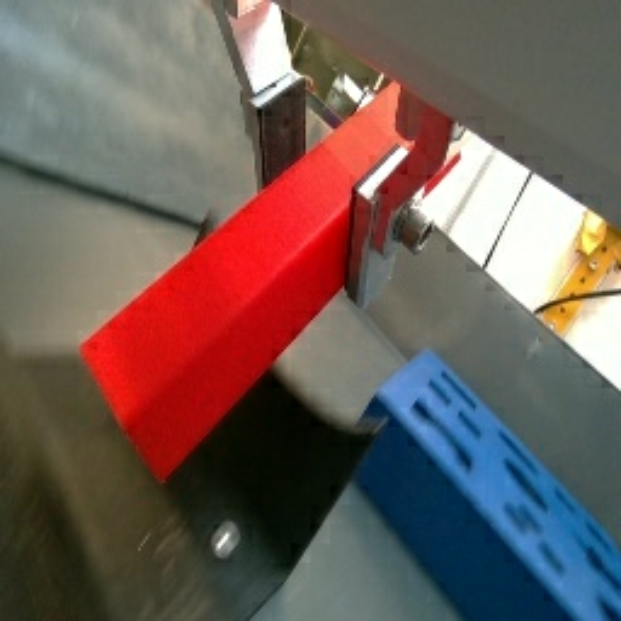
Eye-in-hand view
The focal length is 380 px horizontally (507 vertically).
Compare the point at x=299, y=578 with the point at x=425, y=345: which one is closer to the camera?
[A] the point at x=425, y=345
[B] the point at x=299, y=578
[B]
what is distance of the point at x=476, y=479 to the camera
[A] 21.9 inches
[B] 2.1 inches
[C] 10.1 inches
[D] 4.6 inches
[C]
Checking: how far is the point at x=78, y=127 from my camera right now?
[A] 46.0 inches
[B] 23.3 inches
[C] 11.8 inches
[C]
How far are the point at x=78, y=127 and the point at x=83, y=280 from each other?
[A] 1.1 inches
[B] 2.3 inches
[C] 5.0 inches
[C]
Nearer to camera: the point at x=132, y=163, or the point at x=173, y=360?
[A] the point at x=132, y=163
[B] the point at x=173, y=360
[B]
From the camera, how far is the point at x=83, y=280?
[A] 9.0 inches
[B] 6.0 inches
[A]
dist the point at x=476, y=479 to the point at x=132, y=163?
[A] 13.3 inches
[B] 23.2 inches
[A]
